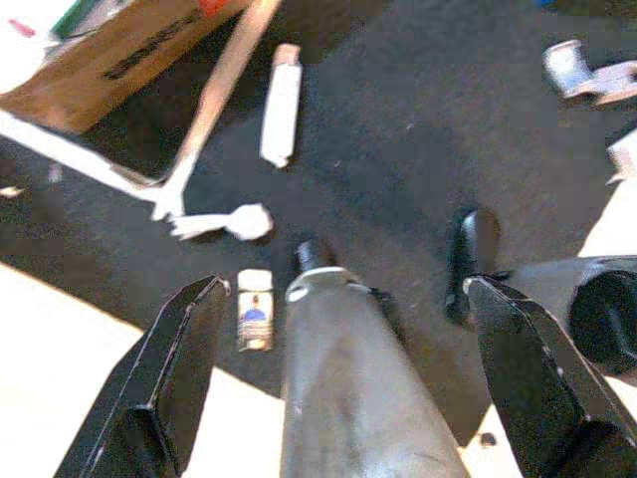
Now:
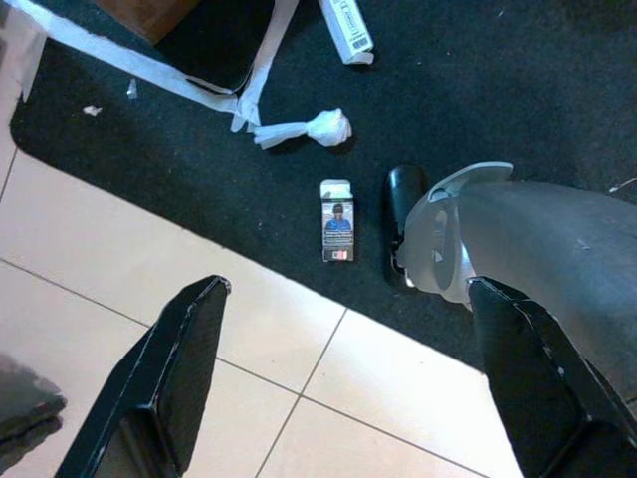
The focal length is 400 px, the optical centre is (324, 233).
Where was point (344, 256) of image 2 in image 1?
[261, 345]
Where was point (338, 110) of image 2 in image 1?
[259, 204]
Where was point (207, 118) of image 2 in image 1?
[128, 205]
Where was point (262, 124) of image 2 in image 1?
[184, 214]
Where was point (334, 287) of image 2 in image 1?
[253, 372]
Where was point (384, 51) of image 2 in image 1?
[304, 152]
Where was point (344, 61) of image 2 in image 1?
[266, 159]
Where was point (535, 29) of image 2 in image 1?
[443, 139]
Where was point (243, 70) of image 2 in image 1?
[166, 163]
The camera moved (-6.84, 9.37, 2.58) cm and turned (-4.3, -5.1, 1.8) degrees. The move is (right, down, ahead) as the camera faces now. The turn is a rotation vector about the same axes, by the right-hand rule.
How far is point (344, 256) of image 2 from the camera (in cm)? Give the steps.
Same point in image 1: (261, 345)
Lens distortion: small
With the camera's turn undone = (261, 345) rotated by (4.3, 5.1, -1.8) degrees = (301, 314)
Disparity in y = 314 - 256 = 58 px
Pixels from centre = 314 - 233 = 81 px
Depth = (focal length × move down - pixels from centre × move ahead) / disparity = (400 × 9.37 - 81 × 2.58) / 58 = (3748 - 208.98) / 58 = 3539.02 / 58 = 61.0 cm
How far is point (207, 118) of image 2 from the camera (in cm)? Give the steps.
Same point in image 1: (128, 205)
Lens distortion: small
With the camera's turn undone = (128, 205) rotated by (4.3, 5.1, -1.8) degrees = (168, 182)
Disparity in y = 182 - 118 = 64 px
Pixels from centre = 182 - 233 = -51 px
Depth = (focal length × move down - pixels from centre × move ahead) / disparity = (400 × 9.37 - (-51) × 2.58) / 64 = (3748 - (-131.58)) / 64 = 3879.58 / 64 = 60.6 cm
